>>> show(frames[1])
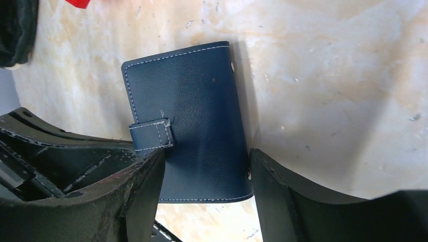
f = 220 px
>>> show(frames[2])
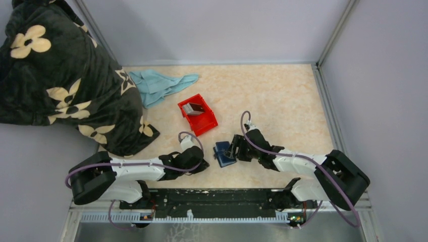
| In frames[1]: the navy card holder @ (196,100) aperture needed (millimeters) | 79 |
